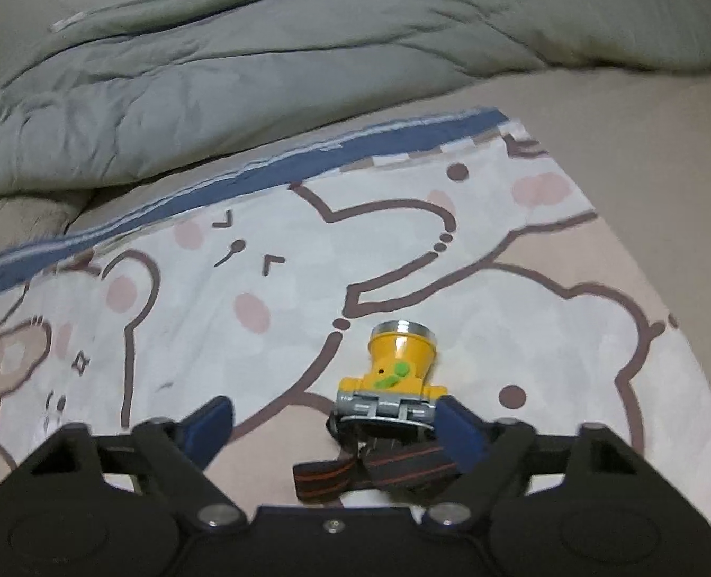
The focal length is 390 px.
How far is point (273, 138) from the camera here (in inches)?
21.81

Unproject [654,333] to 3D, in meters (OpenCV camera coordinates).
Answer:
(0.240, 0.033, 0.248)

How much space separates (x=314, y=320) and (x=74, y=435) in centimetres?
26.5

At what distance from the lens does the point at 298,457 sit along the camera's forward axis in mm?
262

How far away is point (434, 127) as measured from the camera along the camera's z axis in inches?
18.62

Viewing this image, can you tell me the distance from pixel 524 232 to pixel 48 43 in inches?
37.84

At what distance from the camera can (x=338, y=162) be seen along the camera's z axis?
44.2cm

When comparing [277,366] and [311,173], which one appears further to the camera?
[311,173]

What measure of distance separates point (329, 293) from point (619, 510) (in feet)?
1.011

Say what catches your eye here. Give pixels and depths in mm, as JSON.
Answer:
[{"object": "cloth", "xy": [276, 265], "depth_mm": 373}, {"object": "yellow headlamp", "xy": [401, 366], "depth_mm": 250}, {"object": "black strap", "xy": [377, 472], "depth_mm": 206}]

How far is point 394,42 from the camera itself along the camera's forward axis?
0.515 metres

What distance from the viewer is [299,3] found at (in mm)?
533

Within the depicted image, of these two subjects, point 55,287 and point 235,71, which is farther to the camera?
point 235,71

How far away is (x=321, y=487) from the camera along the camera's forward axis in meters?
0.226

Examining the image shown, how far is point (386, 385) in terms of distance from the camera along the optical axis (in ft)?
0.798

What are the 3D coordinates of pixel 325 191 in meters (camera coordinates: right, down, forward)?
(-0.031, -0.102, 0.408)

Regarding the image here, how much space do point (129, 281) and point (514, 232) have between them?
403 mm
